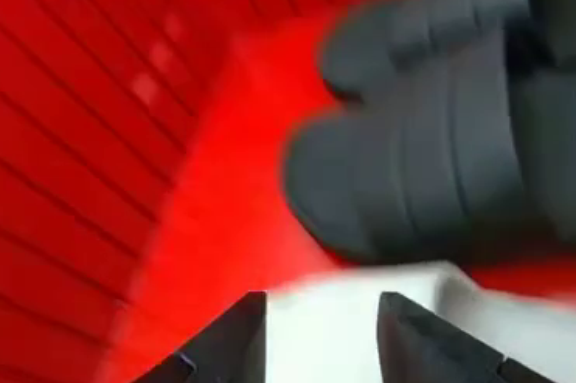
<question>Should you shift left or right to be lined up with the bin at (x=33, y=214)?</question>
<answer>left</answer>
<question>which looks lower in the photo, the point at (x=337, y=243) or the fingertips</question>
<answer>the fingertips</answer>
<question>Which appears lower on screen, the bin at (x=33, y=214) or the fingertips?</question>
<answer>the fingertips</answer>
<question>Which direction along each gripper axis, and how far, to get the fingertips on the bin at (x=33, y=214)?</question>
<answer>14.8 cm left, then 3.5 cm down, then 17.0 cm forward</answer>
